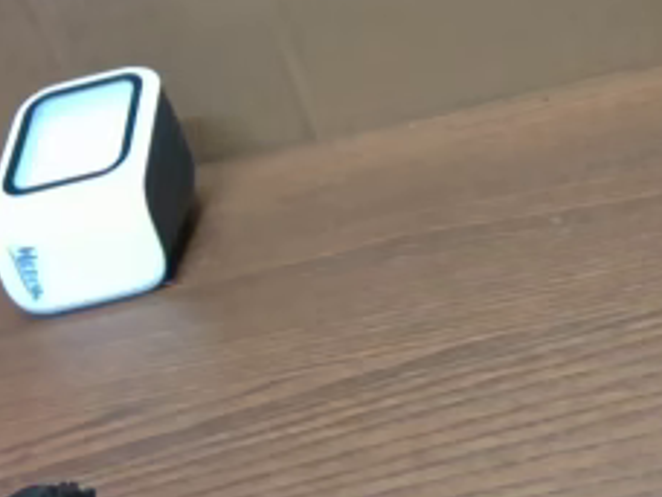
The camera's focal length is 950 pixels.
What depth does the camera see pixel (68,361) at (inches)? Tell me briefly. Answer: The estimated depth of pixel (68,361) from the camera is 20.1 inches.
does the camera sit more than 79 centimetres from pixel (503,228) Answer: no
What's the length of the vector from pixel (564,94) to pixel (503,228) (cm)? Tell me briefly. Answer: Between pixel (564,94) and pixel (503,228), the distance is 16.2 centimetres.
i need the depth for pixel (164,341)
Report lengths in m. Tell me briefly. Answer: The distance from the camera to pixel (164,341) is 0.501 metres.
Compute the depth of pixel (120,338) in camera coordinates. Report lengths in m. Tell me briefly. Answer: The z-distance from the camera to pixel (120,338) is 0.515 metres.
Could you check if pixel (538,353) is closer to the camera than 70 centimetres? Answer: yes
